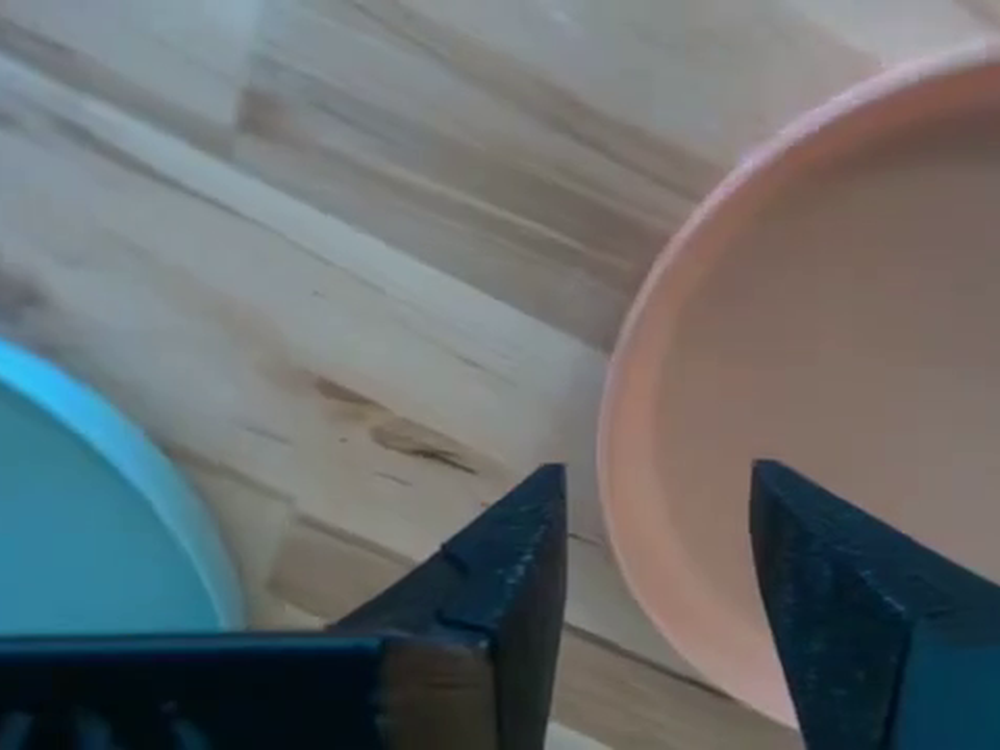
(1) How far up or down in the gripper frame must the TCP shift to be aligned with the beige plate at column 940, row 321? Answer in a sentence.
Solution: On the wrist cam picture, the beige plate at column 940, row 321 is away from where the fingers aim, vertically, by 11 mm up.
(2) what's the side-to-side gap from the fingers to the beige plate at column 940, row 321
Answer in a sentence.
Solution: Centering the tool tip on the beige plate at column 940, row 321 calls for a sideways translation of 72 mm to the right.
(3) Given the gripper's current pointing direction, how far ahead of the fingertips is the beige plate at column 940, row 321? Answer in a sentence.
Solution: The beige plate at column 940, row 321 lies ahead of the gripper tips, along the gripper axis, by 62 mm.
